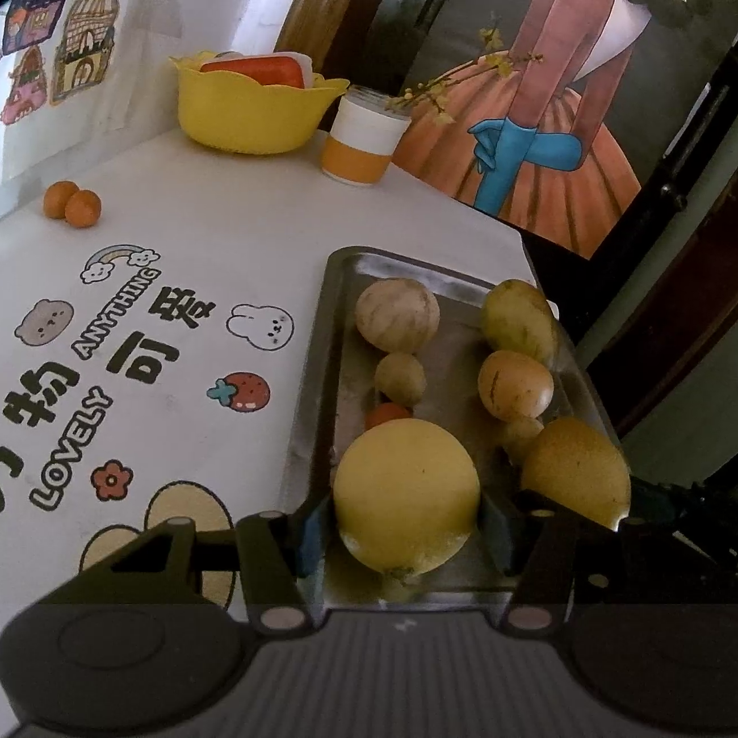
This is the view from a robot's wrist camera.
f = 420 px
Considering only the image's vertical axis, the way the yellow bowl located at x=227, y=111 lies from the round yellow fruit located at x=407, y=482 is up.
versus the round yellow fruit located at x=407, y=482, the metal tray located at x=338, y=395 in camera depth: farther
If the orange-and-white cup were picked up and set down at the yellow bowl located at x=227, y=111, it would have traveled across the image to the left.
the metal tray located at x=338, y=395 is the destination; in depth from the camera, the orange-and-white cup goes closer
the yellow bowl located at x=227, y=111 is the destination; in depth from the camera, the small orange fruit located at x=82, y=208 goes farther
